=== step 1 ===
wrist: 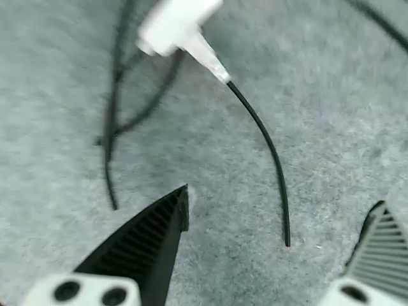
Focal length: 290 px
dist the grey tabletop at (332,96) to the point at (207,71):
84 mm
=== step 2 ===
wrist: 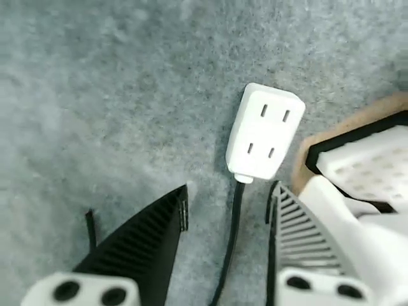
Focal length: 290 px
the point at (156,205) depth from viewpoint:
112 mm
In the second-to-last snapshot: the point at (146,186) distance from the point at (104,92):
74 mm
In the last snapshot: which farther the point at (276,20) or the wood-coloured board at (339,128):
the wood-coloured board at (339,128)
